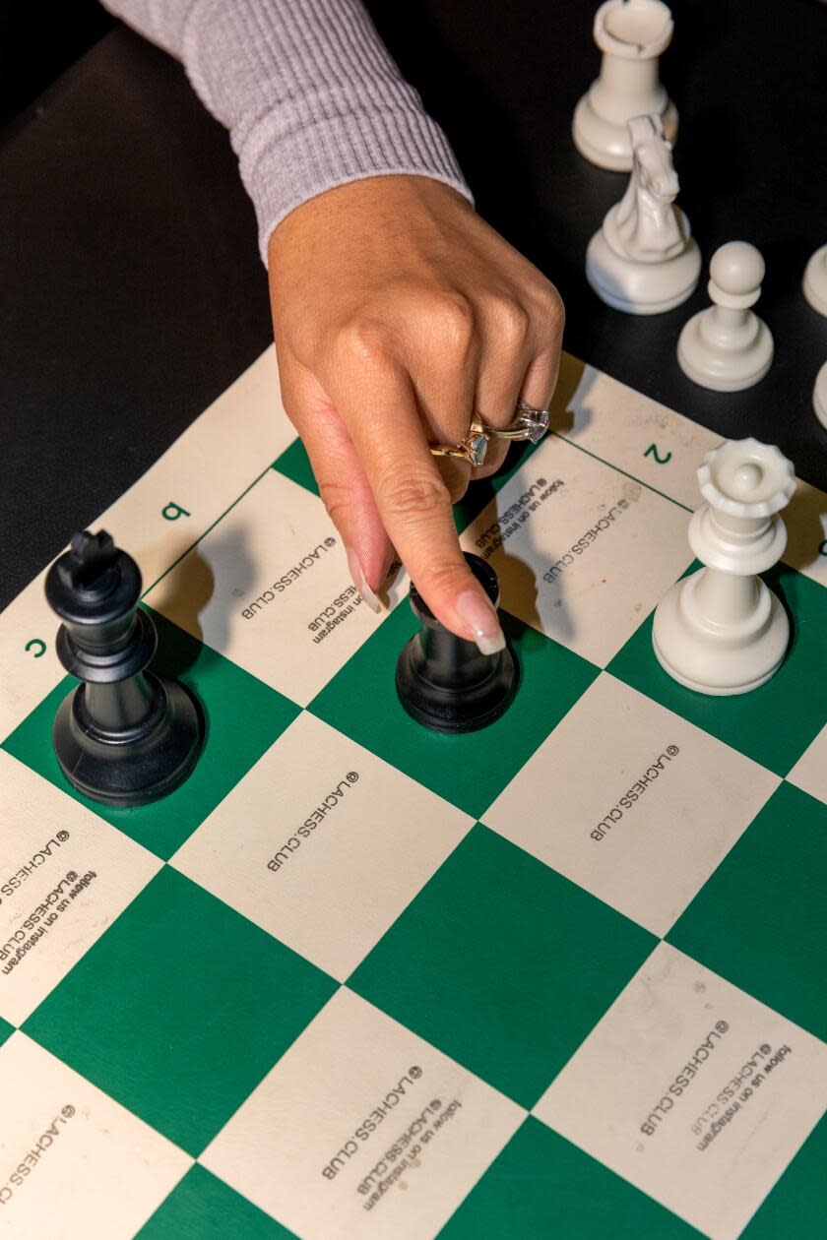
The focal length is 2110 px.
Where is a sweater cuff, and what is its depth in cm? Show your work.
Pixel: (339, 158)
Edge pixels: (242, 179), (445, 139)
Size in the image = sqrt((445 - 242)^2 + (179 - 139)^2) = 207 px
True size ≈ 6.3 cm
Distance = focal length * true size / size in the image = 2110 * 6.3 / 207 = 64.2 cm
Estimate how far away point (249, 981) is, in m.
0.558
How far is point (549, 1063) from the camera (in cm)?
54.5
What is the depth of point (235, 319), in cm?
66.2
